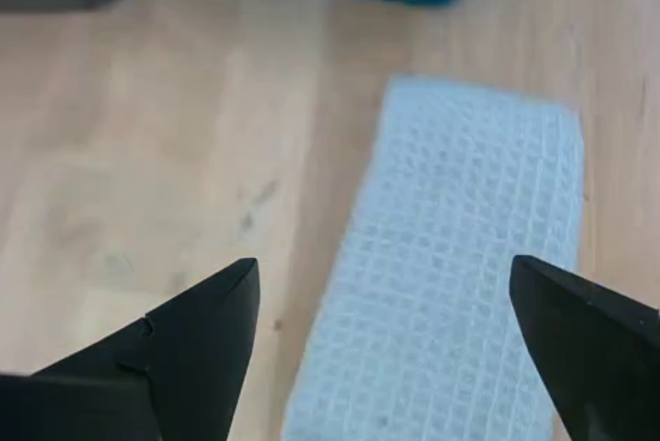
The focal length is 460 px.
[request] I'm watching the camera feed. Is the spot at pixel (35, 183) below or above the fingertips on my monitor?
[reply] In the picture, the spot at pixel (35, 183) is above the fingertips.
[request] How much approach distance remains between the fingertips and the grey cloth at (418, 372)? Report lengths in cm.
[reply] Approx. 5.4 centimeters.
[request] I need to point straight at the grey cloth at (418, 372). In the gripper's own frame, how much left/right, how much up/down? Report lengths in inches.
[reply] Move the gripper 0.9 inches right and 3.1 inches down.
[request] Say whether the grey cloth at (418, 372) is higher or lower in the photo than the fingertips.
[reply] The grey cloth at (418, 372) is lower in the photo.
